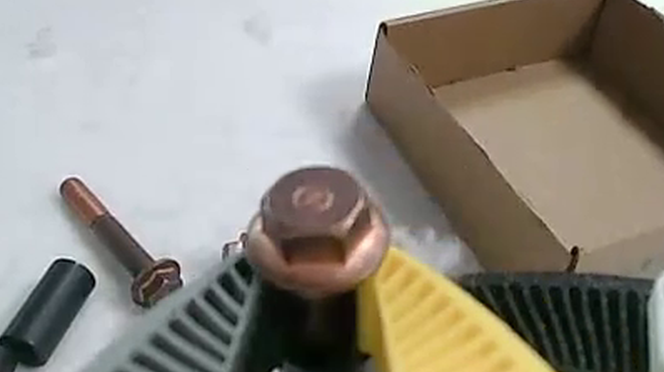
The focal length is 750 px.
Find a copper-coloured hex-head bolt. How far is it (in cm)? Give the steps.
Location: (316, 232)
Edges: (270, 281), (362, 189)
Size in pixels = sqrt((362 - 270)**2 + (281 - 189)**2) = 130 px
Actual size ~ 1.8 cm
Distance = focal length * actual size / size in pixels = 750 * 1.8 / 130 = 10.4 cm
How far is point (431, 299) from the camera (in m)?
0.099
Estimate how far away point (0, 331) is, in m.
0.265
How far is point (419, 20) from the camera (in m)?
0.359
